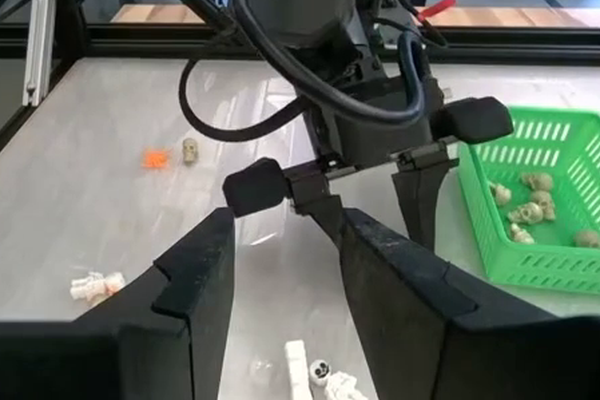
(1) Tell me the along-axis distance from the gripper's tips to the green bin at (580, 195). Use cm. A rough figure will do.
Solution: Around 21 centimeters forward.
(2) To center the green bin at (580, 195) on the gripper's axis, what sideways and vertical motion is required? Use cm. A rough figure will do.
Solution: The gripper should go 25 centimeters right and 9 centimeters down.
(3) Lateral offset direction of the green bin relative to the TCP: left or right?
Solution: Right.
